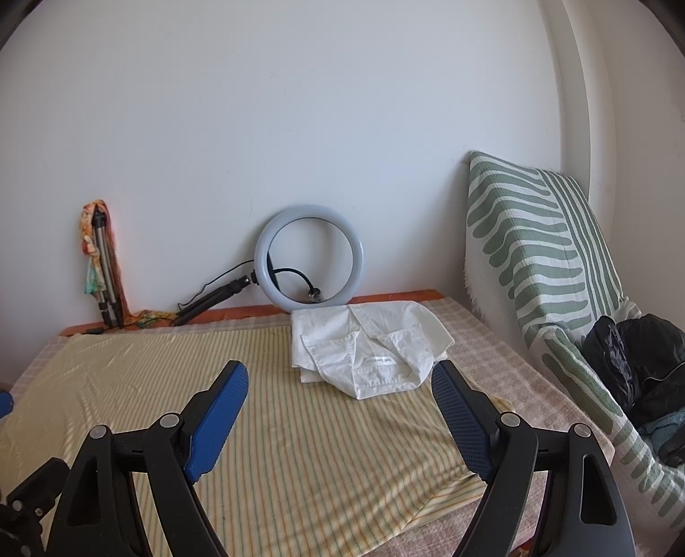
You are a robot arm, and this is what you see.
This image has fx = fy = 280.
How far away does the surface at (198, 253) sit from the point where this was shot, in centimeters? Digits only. 58.7
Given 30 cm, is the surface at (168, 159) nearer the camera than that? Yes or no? no
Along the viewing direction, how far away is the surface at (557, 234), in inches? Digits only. 22.5
